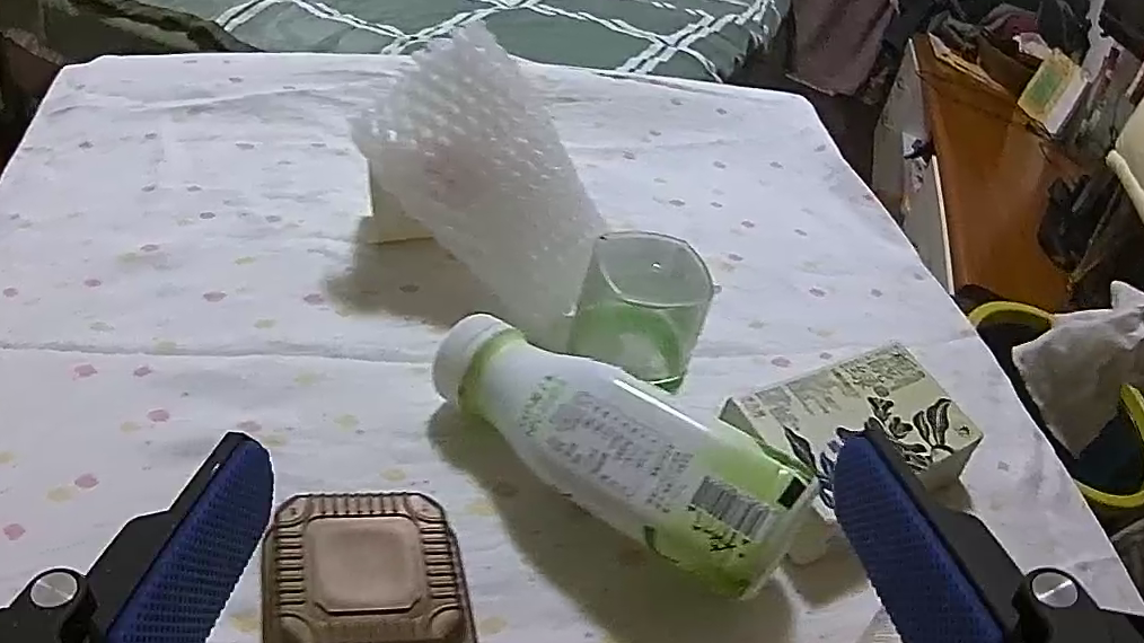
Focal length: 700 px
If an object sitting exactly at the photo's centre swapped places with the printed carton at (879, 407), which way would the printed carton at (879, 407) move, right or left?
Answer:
Left.
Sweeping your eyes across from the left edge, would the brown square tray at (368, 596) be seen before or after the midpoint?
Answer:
Before.
